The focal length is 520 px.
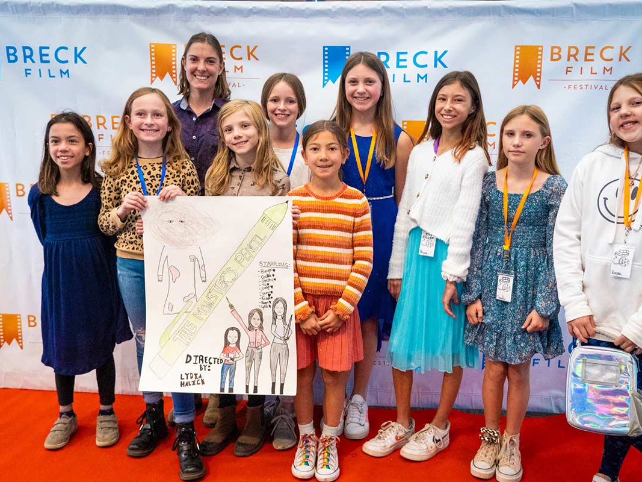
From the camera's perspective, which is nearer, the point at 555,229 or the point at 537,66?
the point at 555,229

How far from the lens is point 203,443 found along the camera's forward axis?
97.0 inches

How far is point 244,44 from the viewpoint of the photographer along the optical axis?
285cm

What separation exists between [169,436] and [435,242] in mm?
1616

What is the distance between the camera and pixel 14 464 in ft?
7.82

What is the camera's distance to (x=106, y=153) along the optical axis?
302cm

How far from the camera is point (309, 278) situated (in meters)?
2.18

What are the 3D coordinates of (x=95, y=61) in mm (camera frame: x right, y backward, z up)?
(-1257, -2924, 1004)

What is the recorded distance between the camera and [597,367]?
1.90 m

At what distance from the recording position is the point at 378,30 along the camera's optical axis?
9.09 feet

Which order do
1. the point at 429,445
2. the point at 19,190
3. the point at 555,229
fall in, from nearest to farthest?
the point at 555,229 < the point at 429,445 < the point at 19,190

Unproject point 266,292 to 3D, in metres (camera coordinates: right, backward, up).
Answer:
(-0.23, -2.18, -0.22)

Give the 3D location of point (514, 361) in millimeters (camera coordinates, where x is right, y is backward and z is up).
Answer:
(804, -2129, -502)

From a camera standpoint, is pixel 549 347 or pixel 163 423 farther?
pixel 163 423

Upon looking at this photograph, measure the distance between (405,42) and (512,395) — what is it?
6.09 feet

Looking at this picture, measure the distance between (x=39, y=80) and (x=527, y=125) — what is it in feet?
8.59

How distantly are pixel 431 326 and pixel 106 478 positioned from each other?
5.13ft

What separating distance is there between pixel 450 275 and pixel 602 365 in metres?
0.65

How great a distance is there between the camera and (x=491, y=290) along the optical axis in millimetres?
2168

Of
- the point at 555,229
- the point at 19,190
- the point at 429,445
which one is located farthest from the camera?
the point at 19,190

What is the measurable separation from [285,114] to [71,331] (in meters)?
1.40

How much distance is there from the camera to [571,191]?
6.56ft
